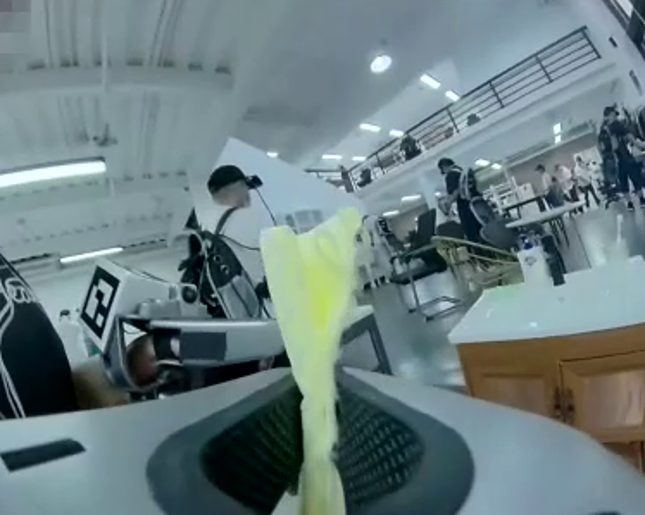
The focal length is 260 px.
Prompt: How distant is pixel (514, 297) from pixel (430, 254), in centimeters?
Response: About 168 cm apart.

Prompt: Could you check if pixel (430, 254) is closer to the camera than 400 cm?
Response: yep

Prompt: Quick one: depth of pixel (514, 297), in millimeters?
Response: Somewhere near 803 mm.

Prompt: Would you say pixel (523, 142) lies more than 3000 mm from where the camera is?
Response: yep

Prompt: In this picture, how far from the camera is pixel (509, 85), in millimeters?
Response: About 4306 mm from the camera.

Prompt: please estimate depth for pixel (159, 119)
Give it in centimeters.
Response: The camera is 207 cm from pixel (159, 119).

